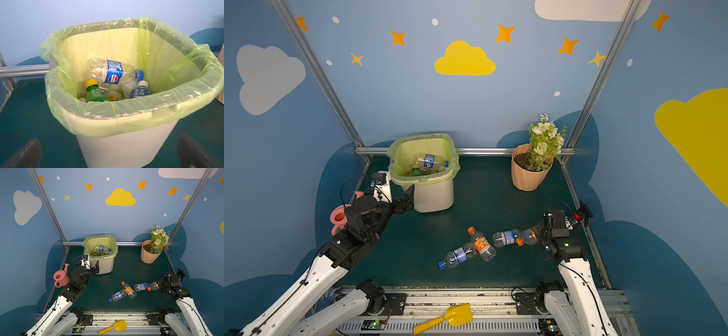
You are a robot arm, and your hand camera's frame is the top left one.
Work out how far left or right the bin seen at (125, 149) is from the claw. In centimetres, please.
Approximately 3.7 centimetres to the right.
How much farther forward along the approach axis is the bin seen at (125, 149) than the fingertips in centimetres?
9.4 centimetres more.
